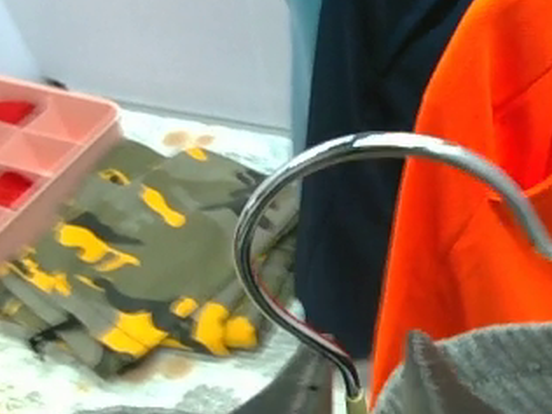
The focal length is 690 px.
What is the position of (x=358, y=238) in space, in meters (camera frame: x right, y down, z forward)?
(0.060, 0.023, 0.490)

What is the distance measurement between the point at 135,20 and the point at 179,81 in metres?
0.094

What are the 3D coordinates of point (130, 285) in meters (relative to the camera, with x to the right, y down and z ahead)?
(-0.143, 0.080, 0.707)

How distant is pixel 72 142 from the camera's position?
2.787ft

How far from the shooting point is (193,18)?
2.958 ft

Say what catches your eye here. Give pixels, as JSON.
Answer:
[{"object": "metal hook", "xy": [353, 147]}]

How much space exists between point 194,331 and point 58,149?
1.049ft

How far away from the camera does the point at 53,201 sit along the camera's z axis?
2.553 ft

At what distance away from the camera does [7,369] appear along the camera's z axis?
70.2 centimetres

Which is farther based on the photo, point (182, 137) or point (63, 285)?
point (182, 137)

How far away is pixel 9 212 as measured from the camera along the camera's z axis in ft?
2.420

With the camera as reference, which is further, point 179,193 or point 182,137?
point 182,137

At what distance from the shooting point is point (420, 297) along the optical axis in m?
0.383

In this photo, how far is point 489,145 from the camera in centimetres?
31.1

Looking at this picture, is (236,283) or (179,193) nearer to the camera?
(236,283)

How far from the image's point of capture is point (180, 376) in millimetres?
663

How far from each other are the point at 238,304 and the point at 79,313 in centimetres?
15.0

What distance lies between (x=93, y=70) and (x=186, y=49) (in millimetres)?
177
